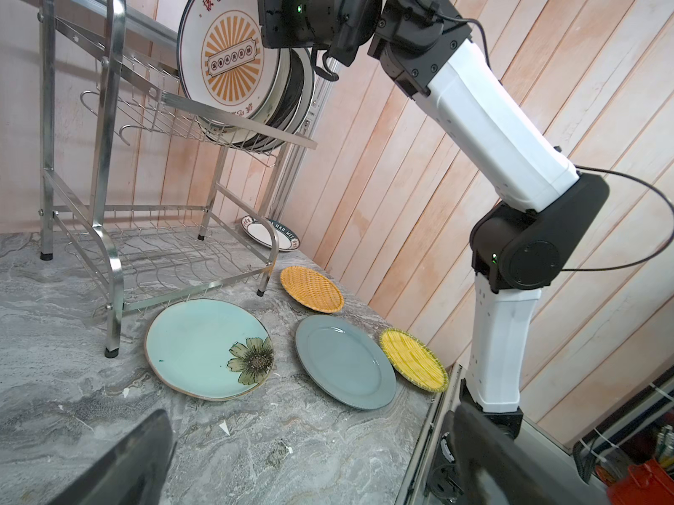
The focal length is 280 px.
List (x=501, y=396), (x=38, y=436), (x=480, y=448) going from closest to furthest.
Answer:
1. (x=480, y=448)
2. (x=38, y=436)
3. (x=501, y=396)

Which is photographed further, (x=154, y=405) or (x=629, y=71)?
(x=629, y=71)

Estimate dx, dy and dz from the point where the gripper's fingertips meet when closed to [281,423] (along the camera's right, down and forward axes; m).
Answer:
(-0.073, 0.181, 0.308)

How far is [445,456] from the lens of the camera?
47.2cm

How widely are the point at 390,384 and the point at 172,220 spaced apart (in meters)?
0.624

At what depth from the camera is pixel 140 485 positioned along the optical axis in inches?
2.85

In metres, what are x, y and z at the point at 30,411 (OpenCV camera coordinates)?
(-0.327, 0.159, 0.269)

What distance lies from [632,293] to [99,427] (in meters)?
0.944

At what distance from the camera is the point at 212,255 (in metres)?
0.656

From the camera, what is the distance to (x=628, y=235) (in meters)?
0.638

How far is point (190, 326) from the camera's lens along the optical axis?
44.4 centimetres

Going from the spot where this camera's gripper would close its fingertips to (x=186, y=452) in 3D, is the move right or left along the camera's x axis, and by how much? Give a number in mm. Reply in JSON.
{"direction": "left", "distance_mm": 169}

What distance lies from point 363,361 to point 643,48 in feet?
2.582

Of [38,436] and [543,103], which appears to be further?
[543,103]

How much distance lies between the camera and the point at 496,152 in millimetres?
316

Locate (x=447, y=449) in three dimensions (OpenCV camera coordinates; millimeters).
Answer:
(181, 308, 483)

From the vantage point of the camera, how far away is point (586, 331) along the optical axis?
26.63 inches

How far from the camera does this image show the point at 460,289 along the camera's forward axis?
799 mm

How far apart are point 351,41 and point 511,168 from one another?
0.682 feet

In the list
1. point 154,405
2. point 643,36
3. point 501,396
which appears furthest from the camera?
point 643,36

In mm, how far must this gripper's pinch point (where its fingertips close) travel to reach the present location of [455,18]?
308

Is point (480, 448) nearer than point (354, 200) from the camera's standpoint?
Yes

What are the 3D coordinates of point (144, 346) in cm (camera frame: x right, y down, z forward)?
(-26.9, 12.2, 37.0)

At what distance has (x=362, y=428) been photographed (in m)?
0.466

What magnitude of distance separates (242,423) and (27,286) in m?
0.367

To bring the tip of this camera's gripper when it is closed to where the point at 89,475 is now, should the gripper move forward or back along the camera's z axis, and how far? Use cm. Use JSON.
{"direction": "back", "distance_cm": 3.3}

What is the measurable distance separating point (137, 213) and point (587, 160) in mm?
993
